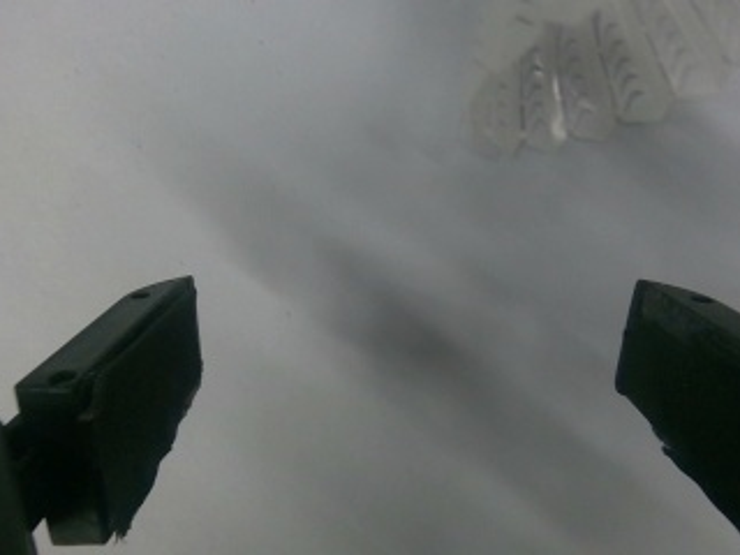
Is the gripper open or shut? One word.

Open

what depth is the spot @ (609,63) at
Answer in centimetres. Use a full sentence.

From the lens, the spot @ (609,63) is about 12.2 centimetres away.

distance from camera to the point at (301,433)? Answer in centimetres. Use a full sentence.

The distance between the lens and the point at (301,433) is 14.1 centimetres.

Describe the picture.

Dark gripper fingers reach in from either side over a pale, shadowed surface, with a clear, ridged object partly in view at the top right.

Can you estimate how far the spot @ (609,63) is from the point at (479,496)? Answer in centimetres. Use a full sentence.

Measured in 3D, the distance from the point at (479,496) to the spot @ (609,63) is 11.8 centimetres.

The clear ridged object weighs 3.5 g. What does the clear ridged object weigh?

3.5 g

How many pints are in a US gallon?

8 pints

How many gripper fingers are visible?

There are two gripper fingers visible.

